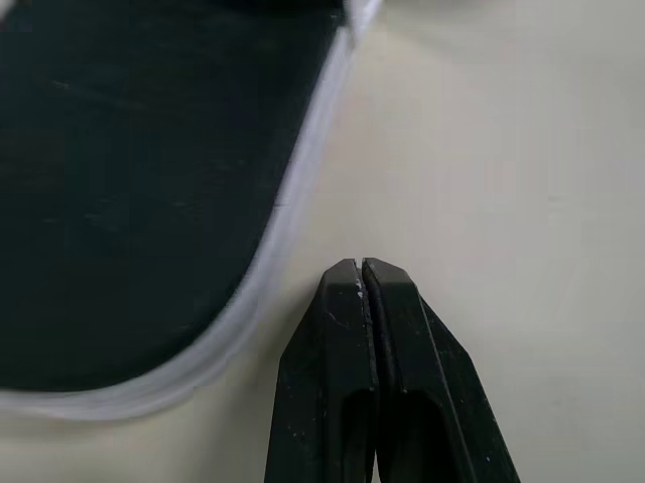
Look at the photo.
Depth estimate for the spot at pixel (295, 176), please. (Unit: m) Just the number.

0.092

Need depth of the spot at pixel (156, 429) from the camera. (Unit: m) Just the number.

0.082

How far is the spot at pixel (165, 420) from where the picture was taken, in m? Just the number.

0.082

